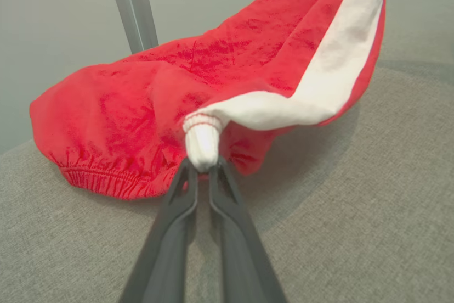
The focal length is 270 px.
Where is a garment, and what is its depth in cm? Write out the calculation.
Position in the image: (107, 125)
Endpoints: (60, 171), (383, 18)
Apparent size = √((383 - 60)² + (171 - 18)²) = 357 px
Physical size ≈ 25.0 cm
Distance = focal length · physical size / apparent size = 270 · 25.0 / 357 = 18.9 cm
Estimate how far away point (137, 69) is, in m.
0.239
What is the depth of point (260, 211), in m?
0.174
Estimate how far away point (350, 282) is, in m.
0.139
